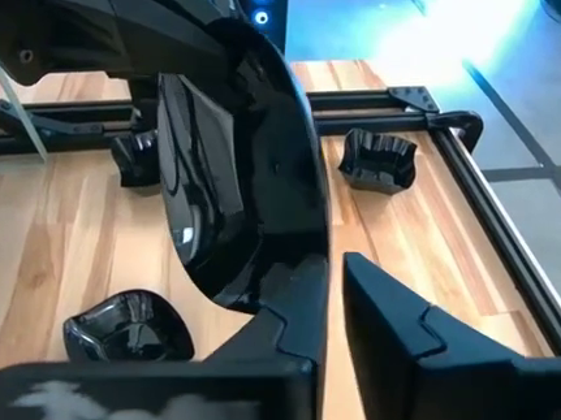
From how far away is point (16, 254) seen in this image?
432 mm

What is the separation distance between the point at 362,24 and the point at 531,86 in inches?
42.51

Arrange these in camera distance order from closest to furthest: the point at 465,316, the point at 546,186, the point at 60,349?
the point at 60,349
the point at 465,316
the point at 546,186

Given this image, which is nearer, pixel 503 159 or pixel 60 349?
pixel 60 349

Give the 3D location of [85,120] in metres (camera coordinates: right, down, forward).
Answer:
(-0.246, -0.114, 0.546)

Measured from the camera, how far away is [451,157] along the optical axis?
539mm

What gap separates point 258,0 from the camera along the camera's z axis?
1.95 metres

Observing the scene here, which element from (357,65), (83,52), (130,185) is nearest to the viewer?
(83,52)

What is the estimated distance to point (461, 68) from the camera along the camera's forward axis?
2353mm

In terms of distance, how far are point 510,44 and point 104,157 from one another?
2.83 meters

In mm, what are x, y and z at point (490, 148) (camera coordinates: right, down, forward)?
(970, -284, 1891)

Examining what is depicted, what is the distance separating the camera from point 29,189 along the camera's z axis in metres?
0.49

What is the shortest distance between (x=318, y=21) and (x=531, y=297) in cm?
256.3

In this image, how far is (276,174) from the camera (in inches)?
5.50

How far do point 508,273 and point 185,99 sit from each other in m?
0.41

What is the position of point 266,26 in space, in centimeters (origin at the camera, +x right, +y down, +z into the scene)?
(-6.7, -90.0, 205.6)

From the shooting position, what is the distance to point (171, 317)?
1.203ft

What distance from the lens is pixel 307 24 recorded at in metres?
2.60

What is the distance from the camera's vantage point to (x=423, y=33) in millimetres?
2618

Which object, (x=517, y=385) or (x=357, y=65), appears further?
(x=357, y=65)

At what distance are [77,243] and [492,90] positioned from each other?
2342mm

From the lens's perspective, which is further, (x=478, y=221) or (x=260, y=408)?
(x=478, y=221)

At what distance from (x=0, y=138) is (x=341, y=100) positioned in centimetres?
43.2
